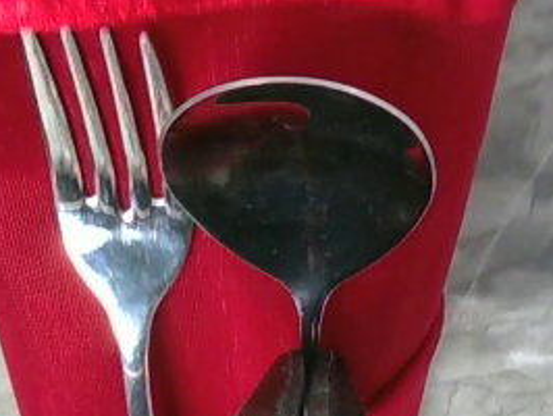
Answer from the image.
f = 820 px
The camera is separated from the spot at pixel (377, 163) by 12.1 cm.
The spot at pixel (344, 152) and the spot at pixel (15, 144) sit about 5.4 cm from each other.
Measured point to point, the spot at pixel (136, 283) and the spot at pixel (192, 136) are 3.7 cm apart.
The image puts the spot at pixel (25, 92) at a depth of 13.1 cm.
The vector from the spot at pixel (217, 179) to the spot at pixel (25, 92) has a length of 3.3 cm.
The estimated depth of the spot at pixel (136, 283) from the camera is 14.9 cm.
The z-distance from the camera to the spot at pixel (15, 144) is 13.7 cm.
